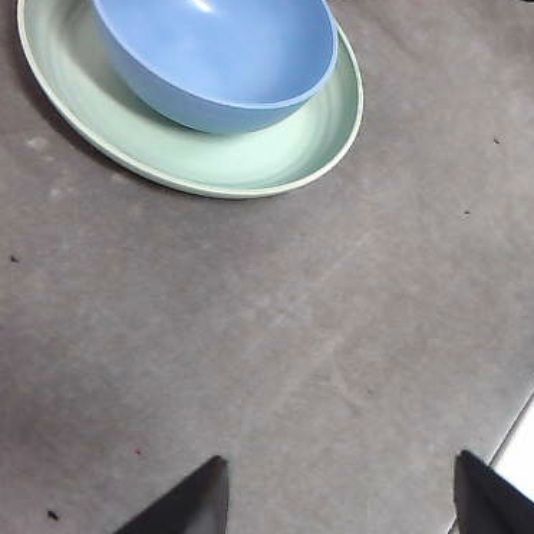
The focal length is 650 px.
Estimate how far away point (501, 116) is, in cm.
51.4
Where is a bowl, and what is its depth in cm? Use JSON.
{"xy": [214, 45], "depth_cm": 41.6}
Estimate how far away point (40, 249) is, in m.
0.320
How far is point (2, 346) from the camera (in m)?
0.295
